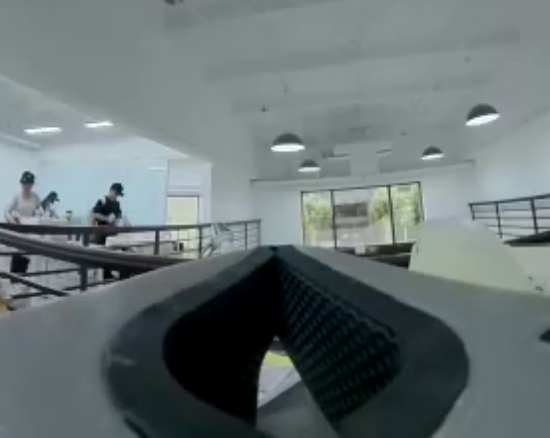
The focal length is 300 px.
- Estimate, in the real 3D scene, the distance from the point at 497,166 to the point at 511,98. Answer in feet. Just the number.
= 5.0
- When you look at this photo, can you tell me which of the two, the point at 206,22 or the point at 204,68, is positioned farther away from the camera that took it?
= point at 204,68
- Distance of the point at 511,98 from the lens, in feet? Just the number.
= 14.9
- Please determine whether the point at 72,64 is closer to the camera than the point at 535,22. Reply YES or NO.
= YES
- Work out how far the point at 497,166 is from the camera's viewpoint. Answer in feet. Just the number.
= 18.3
- The point at 236,100 closer than 10 feet to the lens? Reply YES or NO.
= NO
